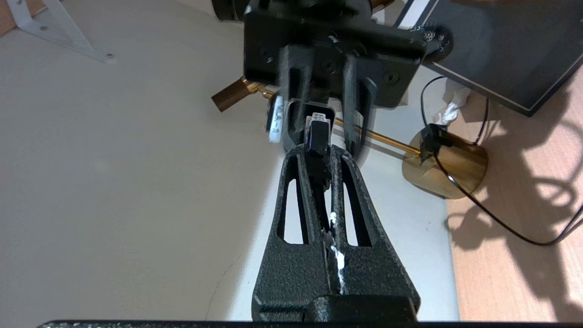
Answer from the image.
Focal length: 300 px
<question>distance from camera to the spot at pixel (62, 211)? Measure in inches.</question>
<answer>14.2 inches or so.</answer>
<question>Quick one: depth of the spot at pixel (522, 135)? Measure in inches.</question>
<answer>20.4 inches, roughly.</answer>
<question>The spot at pixel (47, 54) and the spot at pixel (423, 134): which is further from the camera?</question>
<answer>The more distant is the spot at pixel (423, 134).</answer>
<question>How far away does the spot at pixel (222, 38) sit from the point where this was shot? Measure in inches.</question>
<answer>Roughly 25.1 inches from the viewpoint.</answer>
<question>Distance, the spot at pixel (222, 38) to the spot at pixel (62, 211)? Measure in inches.</question>
<answer>Roughly 17.9 inches.</answer>
<question>Estimate how far the spot at pixel (423, 134) lies from the spot at pixel (47, 54) in the physical scene. Measure in inches.</question>
<answer>I'd say 26.2 inches.</answer>
<question>Could you estimate how far the spot at pixel (499, 269) is from the camera? Measure in inches.</question>
<answer>18.6 inches.</answer>
